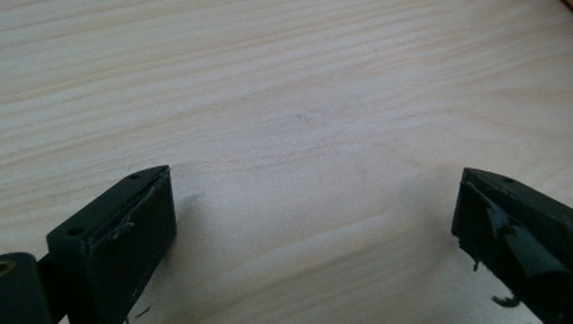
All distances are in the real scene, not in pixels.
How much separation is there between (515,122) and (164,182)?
0.131 metres

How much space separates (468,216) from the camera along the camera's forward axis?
81 millimetres

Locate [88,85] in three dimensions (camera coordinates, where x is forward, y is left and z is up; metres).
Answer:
(0.119, 0.081, 0.031)

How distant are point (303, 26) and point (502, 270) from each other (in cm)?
11.6

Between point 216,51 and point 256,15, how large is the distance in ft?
0.088

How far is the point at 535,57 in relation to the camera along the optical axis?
127mm

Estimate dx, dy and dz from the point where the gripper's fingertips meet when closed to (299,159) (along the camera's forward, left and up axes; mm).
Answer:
(-5, 5, 8)

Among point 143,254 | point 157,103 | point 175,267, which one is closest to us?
point 143,254

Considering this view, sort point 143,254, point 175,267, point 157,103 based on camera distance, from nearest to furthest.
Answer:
1. point 143,254
2. point 175,267
3. point 157,103

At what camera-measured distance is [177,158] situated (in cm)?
10.8

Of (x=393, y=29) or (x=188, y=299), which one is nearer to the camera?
(x=188, y=299)

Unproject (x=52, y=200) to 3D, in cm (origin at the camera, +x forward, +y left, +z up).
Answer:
(10.2, 8.2, -1.3)

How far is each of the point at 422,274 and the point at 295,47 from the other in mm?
101

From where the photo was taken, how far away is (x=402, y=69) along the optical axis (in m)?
0.124

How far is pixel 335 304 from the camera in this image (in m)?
0.091

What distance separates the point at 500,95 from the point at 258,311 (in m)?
0.125

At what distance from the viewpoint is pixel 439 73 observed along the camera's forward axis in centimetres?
12.3

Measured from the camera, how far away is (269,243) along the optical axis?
0.320ft

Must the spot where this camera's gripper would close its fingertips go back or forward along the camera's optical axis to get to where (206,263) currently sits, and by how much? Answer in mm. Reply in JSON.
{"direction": "back", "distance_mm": 19}

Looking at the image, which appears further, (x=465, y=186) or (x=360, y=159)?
(x=360, y=159)

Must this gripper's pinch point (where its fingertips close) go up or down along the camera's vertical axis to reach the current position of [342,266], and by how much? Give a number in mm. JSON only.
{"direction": "down", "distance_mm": 27}

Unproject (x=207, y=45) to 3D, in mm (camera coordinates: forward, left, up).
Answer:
(128, 35, 51)

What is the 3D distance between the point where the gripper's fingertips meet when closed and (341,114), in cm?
2.9

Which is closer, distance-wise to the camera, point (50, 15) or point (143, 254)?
point (143, 254)

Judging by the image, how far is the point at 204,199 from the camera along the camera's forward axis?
0.337 feet

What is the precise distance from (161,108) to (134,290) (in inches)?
2.80

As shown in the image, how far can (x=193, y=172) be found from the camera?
0.106 metres
